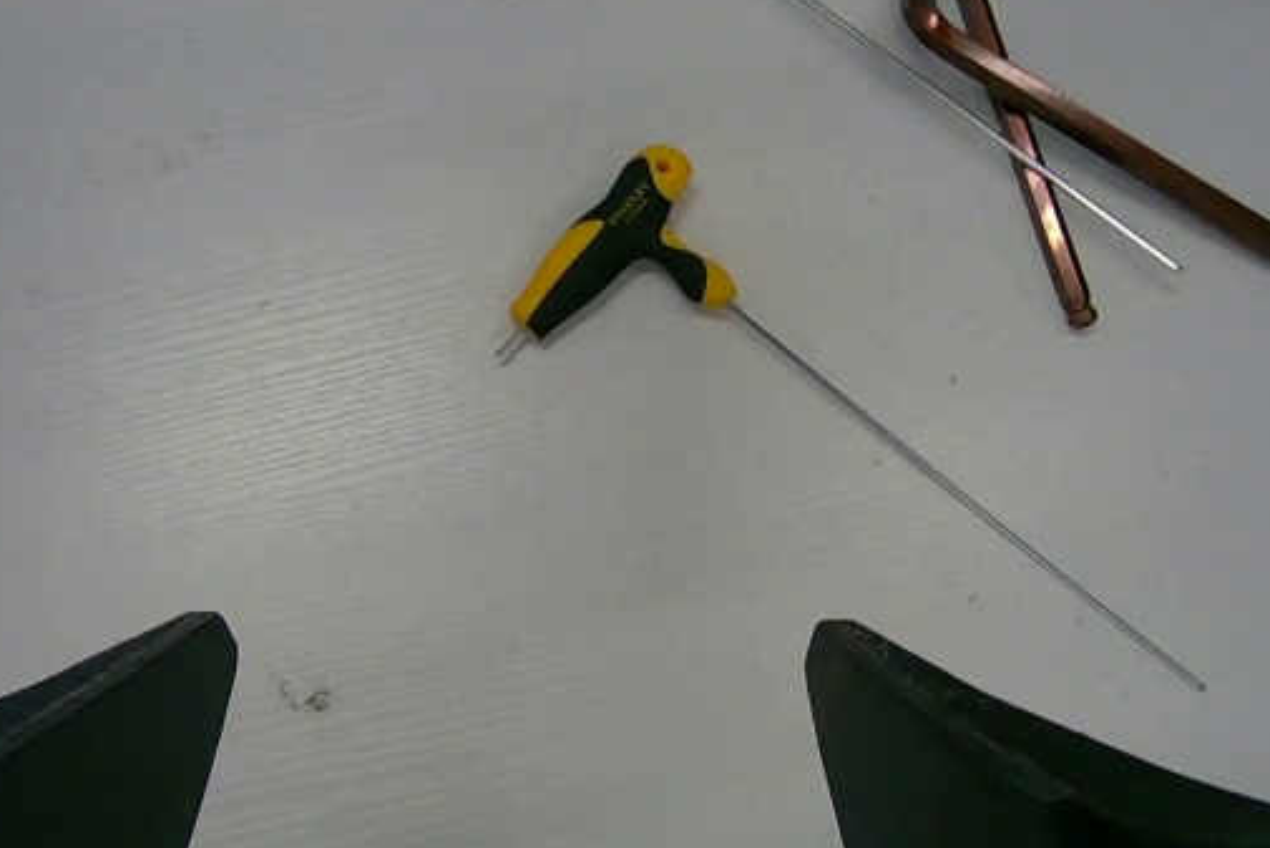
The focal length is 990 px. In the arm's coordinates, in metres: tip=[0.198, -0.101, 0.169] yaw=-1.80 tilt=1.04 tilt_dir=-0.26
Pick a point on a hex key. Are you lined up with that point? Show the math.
Hex key: pixel (949, 44)
Going straight down, the gripper lands at: (512, 661)
Gap right in the picture ≈ 0.142 m
Gap up in the picture ≈ 0.205 m
Picture right, in the arm's axes = (cos(yaw), sin(yaw)) = (cos(-1.80), sin(-1.80)) = (-0.227, -0.974)
Picture up, in the arm's axes = (-sin(yaw), cos(yaw)) = (0.974, -0.227)
Move = gap right × picture right + gap up × picture up = 0.142 × (-0.227, -0.974) + 0.205 × (0.974, -0.227) = (0.167, -0.185) m
New position = tip + move = (0.198, -0.101) + (0.167, -0.185) = (0.365, -0.286) m
Distance to move = √(0.167² + (-0.185)²) = 0.249 m
Lined up (within 0.02 m)? 0.249 ≥ 0.02, so no
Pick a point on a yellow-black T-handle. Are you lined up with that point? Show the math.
Yellow-black T-handle: pixel (624, 232)
Going straight down, the gripper lands at: (512, 661)
Gap right in the picture ≈ 0.033 m
Gap up in the picture ≈ 0.135 m
Picture right, in the arm's axes = (cos(yaw), sin(yaw)) = (cos(-1.80), sin(-1.80)) = (-0.227, -0.974)
Picture up, in the arm's axes = (-sin(yaw), cos(yaw)) = (0.974, -0.227)
Move = gap right × picture right + gap up × picture up = 0.033 × (-0.227, -0.974) + 0.135 × (0.974, -0.227) = (0.124, -0.063) m
New position = tip + move = (0.198, -0.101) + (0.124, -0.063) = (0.322, -0.164) m
Distance to move = √(0.124² + (-0.063)²) = 0.139 m
Lined up (within 0.02 m)? 0.139 ≥ 0.02, so no
